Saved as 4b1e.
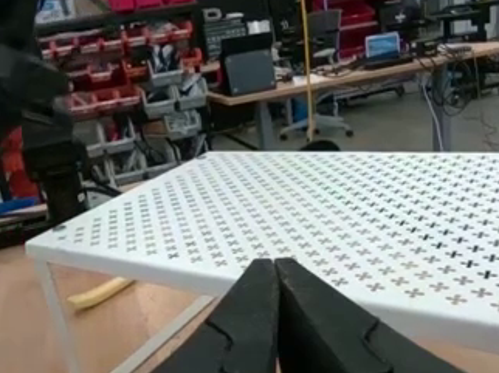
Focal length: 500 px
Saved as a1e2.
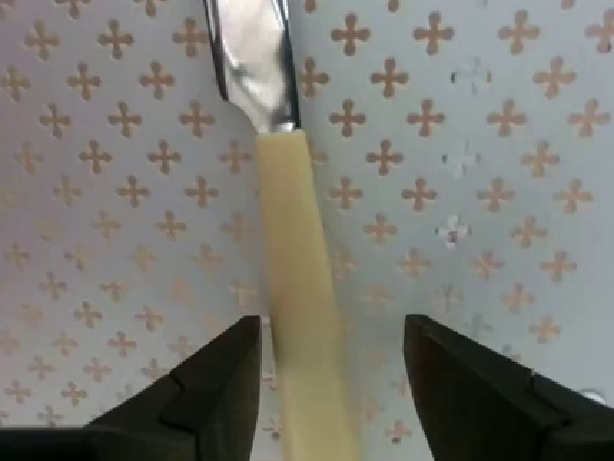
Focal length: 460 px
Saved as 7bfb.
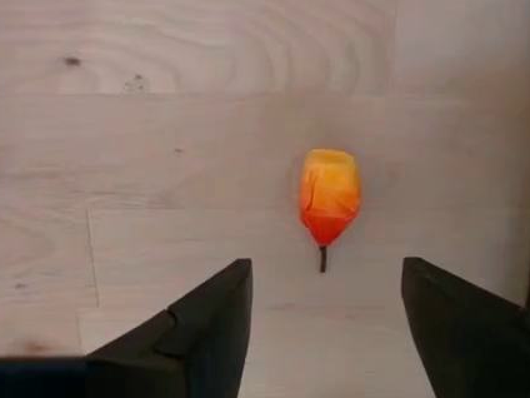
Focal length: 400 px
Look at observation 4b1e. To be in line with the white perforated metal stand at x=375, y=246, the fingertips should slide 6.6 centimeters right.
